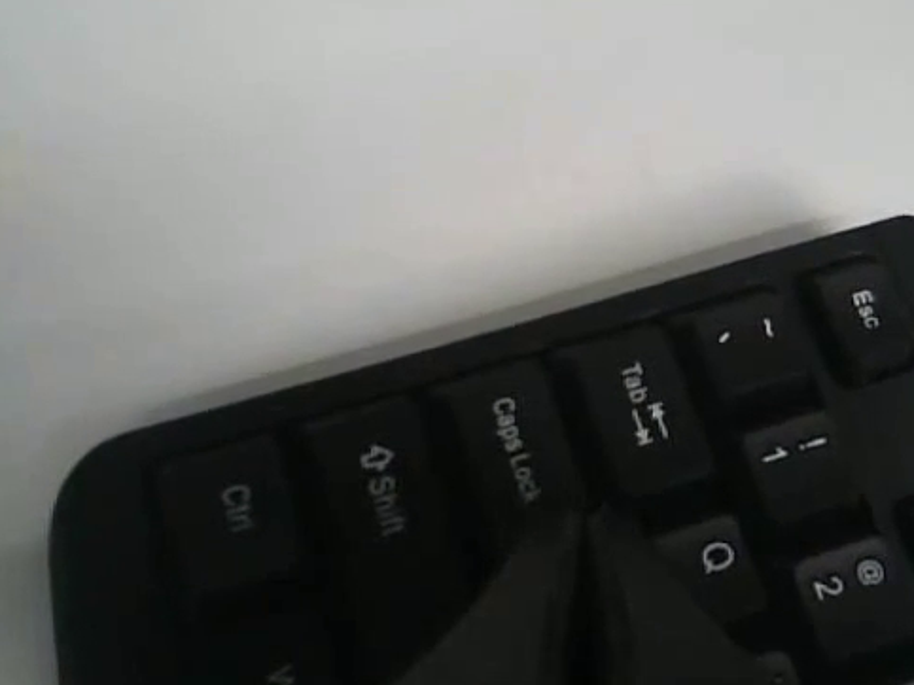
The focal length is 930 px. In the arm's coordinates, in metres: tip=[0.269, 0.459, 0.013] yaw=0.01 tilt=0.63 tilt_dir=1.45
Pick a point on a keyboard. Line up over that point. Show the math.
Keyboard: pixel (805, 421)
Going straight down, the gripper lands at: (564, 626)
Error right in the image ≈ 0.032 m
Error up in the image ≈ 0.030 m
Image right, in the arm's axes = (cos(yaw), sin(yaw)) = (cos(0.01), sin(0.01)) = (1.000, 0.010)
Image up, in the arm's axes = (-sin(yaw), cos(yaw)) = (-0.010, 1.000)
Move = error right × image right + error up × image up = 0.032 × (1.000, 0.010) + 0.030 × (-0.010, 1.000) = (0.032, 0.030) m
Target = tip + move = (0.269, 0.459) + (0.032, 0.030) = (0.301, 0.489) m
Distance to move = √(0.032² + 0.030²) = 0.044 m
Lined up already (within 0.02 m)? 0.044 ≥ 0.02, so no
